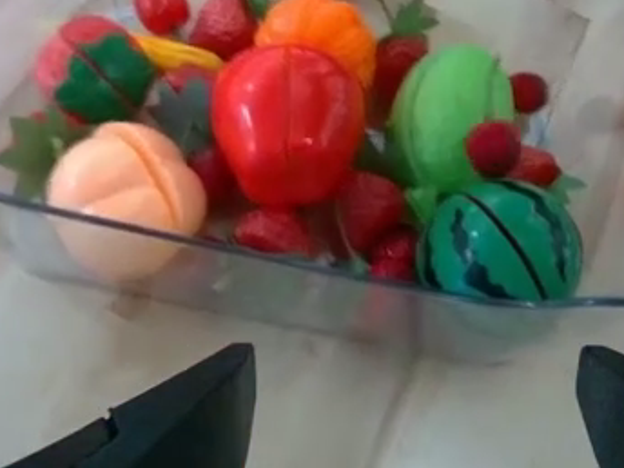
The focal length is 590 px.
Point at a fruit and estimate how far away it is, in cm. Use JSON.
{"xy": [285, 95], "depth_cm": 20.6}
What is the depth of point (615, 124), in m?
0.304
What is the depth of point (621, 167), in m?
0.293
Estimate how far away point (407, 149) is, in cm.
23.7
